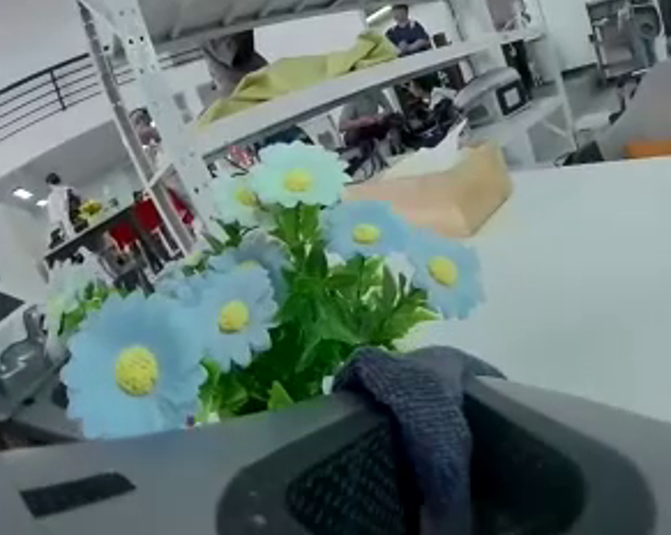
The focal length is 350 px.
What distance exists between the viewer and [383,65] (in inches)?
33.50

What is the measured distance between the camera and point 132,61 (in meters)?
0.566

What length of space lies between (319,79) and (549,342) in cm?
94.3

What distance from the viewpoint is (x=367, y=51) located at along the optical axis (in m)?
0.857

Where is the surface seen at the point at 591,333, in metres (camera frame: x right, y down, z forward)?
(0.163, 0.050, 0.189)

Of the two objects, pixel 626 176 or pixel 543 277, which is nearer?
pixel 543 277

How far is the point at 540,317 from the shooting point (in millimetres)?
226

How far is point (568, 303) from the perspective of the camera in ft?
0.721

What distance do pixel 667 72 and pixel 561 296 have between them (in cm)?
94.5

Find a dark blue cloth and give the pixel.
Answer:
(430, 436)

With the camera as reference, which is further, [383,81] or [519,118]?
[519,118]

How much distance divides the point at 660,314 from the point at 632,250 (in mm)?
79

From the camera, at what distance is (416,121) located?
1446 millimetres

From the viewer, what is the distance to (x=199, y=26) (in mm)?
1096

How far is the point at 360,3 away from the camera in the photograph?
1440mm

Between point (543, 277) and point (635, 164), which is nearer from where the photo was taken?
point (543, 277)

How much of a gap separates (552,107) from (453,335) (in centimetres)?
179.7

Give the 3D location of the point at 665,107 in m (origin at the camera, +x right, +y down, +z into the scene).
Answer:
(0.870, -0.419, 0.594)
